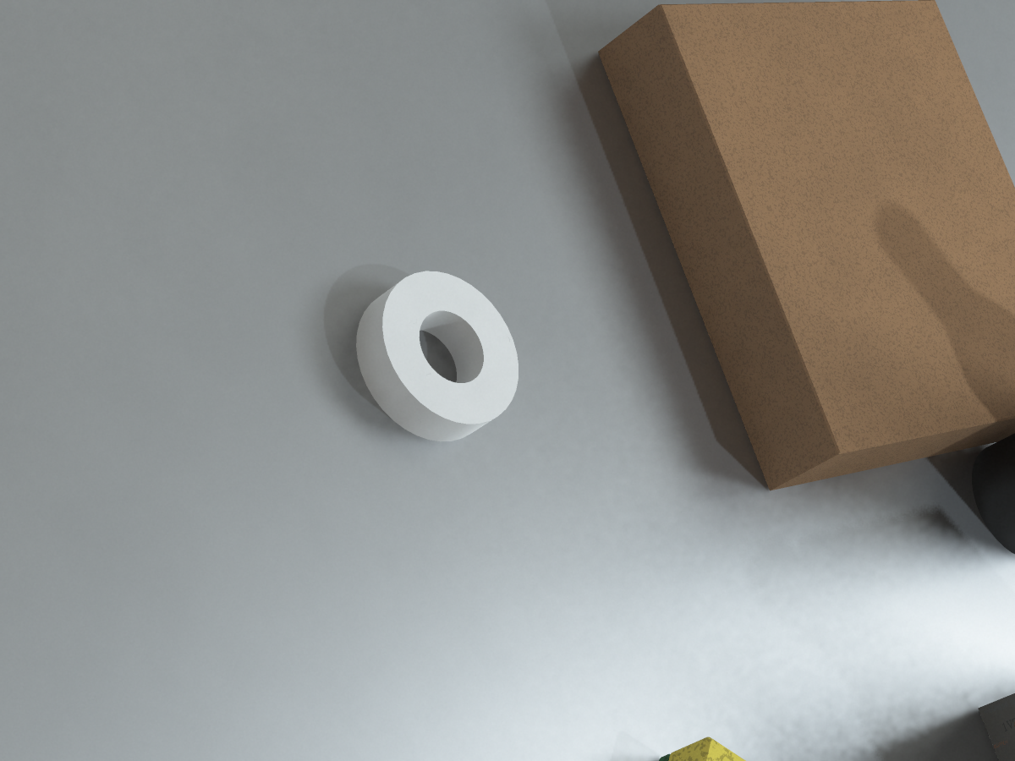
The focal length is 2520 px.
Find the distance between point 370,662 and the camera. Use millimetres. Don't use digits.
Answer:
Nine hundred fifty-six millimetres.
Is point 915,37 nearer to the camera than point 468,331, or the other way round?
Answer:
Point 468,331.
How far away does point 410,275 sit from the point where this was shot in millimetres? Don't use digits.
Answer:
One thousand twenty-one millimetres.
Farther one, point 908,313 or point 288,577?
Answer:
Point 908,313.
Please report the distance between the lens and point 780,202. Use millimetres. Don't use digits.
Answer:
One thousand one hundred forty millimetres.
